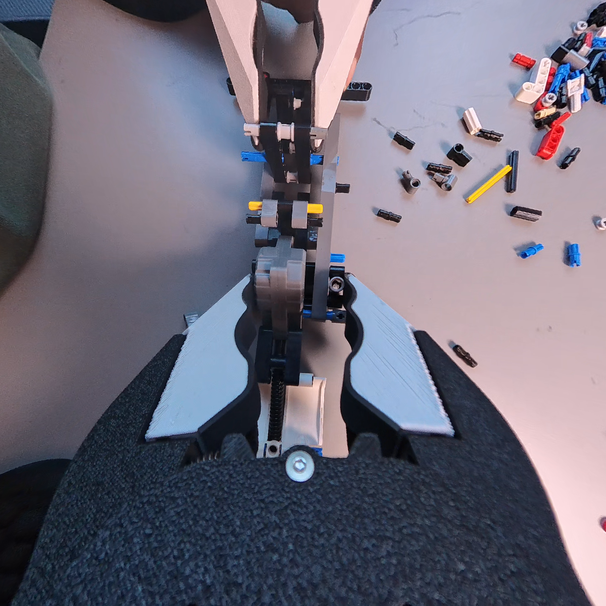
In this image, the depth of the spot at pixel (335,352) is roughly 16.7 cm.
The distance of the spot at pixel (226,98) from the spot at pixel (398,412) is about 23.7 cm.
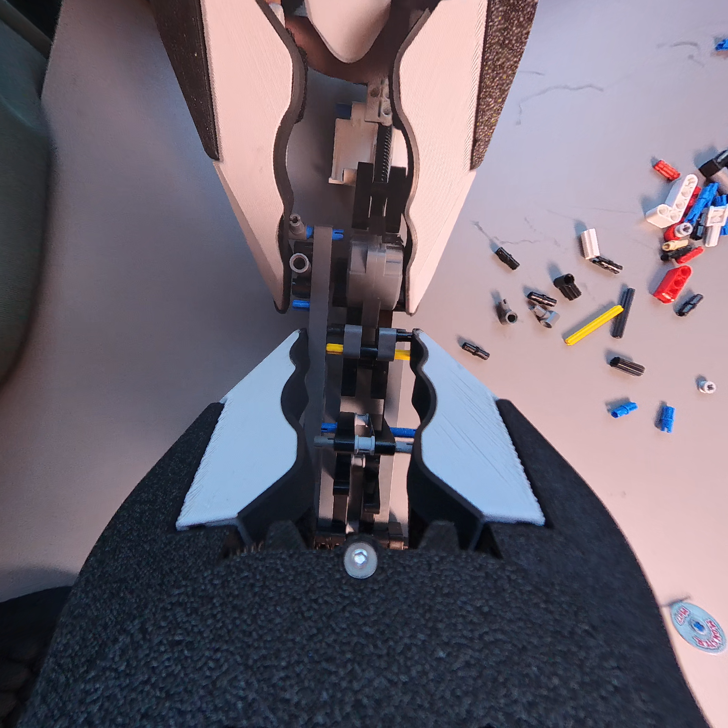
In this image, the depth of the spot at pixel (471,153) is roughly 10.5 cm.
The distance of the spot at pixel (703,381) from the spot at pixel (60,148) is about 41.0 cm.
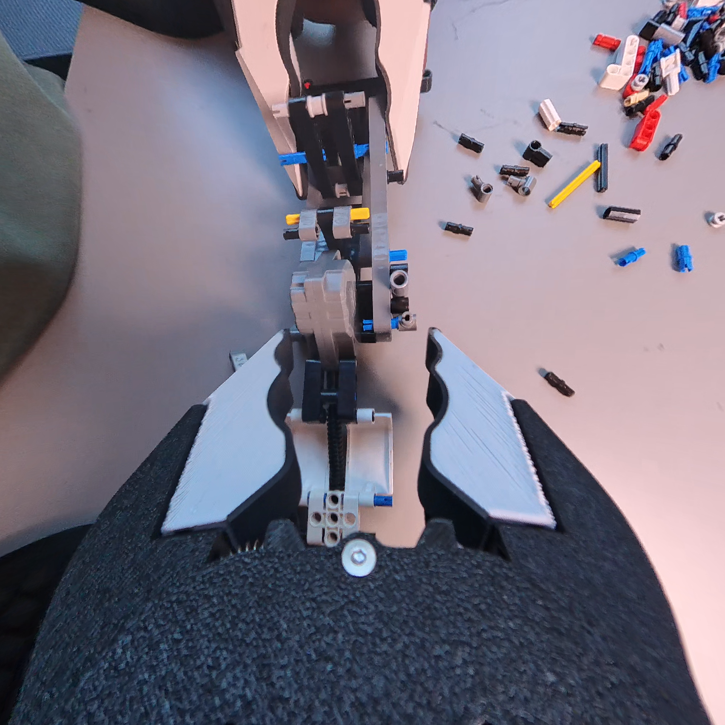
In this image, the depth of the spot at pixel (648,56) is roughly 18.8 cm.
The distance of the spot at pixel (446,168) from the spot at pixel (213,253) is about 15.6 cm.
